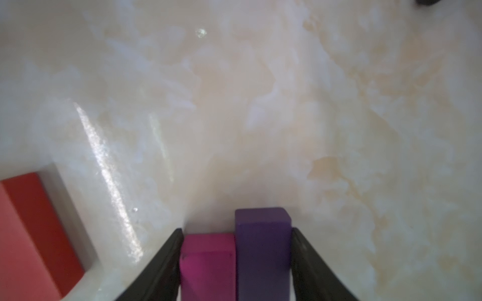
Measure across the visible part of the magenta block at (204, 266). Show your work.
True size: about 2.8 cm
Opposite edges: (179, 267), (236, 266)
Apparent size = sqrt((236 - 179)^2 + (267 - 266)^2) = 57 px
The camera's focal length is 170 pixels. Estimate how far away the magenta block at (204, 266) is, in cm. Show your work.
Depth = focal length * true size / apparent size = 170 * 2.8 / 57 = 8.4 cm
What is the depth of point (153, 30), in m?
0.09
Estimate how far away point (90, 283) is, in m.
0.10
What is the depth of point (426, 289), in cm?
12.1
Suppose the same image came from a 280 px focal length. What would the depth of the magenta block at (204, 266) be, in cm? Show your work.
Depth = focal length * true size / apparent size = 280 * 2.8 / 57 = 13.8 cm
